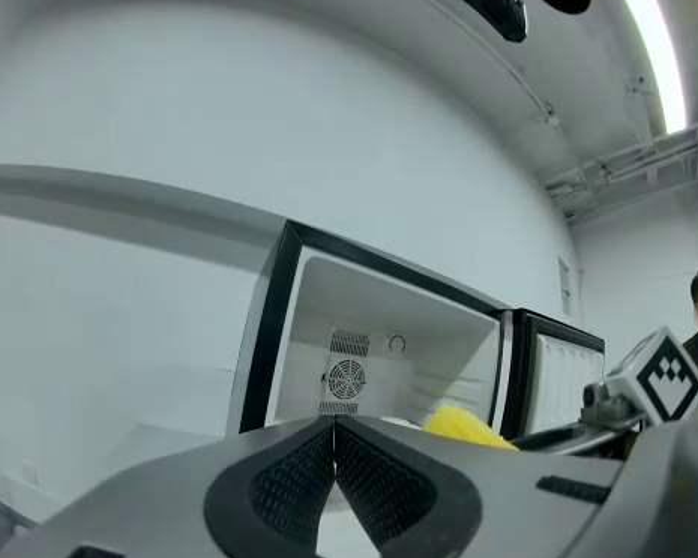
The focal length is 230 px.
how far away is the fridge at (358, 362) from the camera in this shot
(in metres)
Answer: Roughly 0.452 m from the viewpoint.
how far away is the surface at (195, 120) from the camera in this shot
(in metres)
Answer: Roughly 0.583 m from the viewpoint.
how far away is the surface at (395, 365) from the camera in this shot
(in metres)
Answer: Roughly 0.493 m from the viewpoint.
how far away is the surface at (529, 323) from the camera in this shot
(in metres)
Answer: Roughly 0.336 m from the viewpoint.
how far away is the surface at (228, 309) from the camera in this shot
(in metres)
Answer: Roughly 0.671 m from the viewpoint.
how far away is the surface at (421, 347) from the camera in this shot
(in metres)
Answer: Roughly 0.508 m from the viewpoint.
